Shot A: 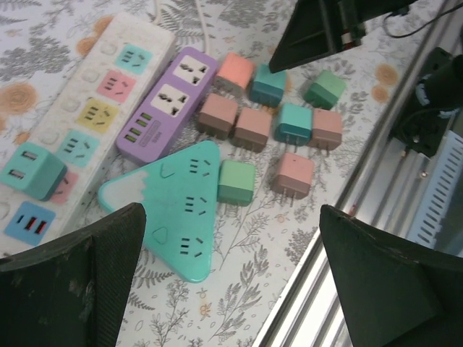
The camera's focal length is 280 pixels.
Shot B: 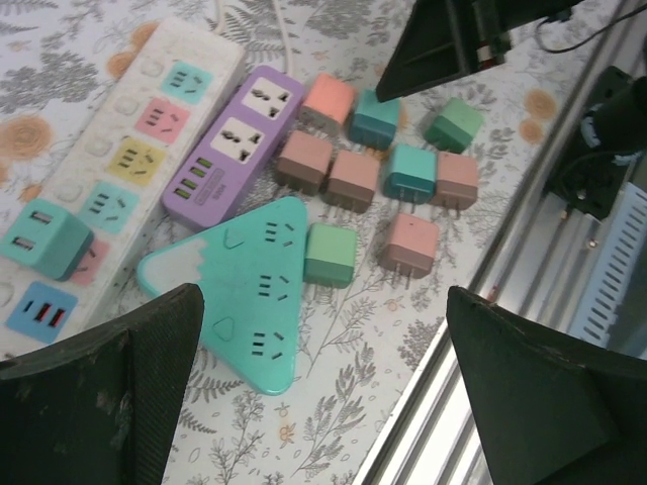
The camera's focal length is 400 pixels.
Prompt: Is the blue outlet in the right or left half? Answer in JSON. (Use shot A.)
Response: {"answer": "left"}

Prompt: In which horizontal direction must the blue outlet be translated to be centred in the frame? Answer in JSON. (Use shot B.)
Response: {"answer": "right"}

